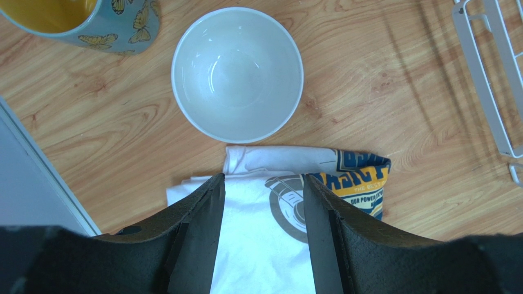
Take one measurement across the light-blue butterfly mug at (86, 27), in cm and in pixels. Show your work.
True span ≈ 12.1 cm
Opposite edges: (20, 27), (159, 27)
Span in pixels = 159 - 20 = 139 px
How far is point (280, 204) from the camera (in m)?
0.310
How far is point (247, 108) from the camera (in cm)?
29.3
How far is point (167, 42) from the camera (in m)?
0.302
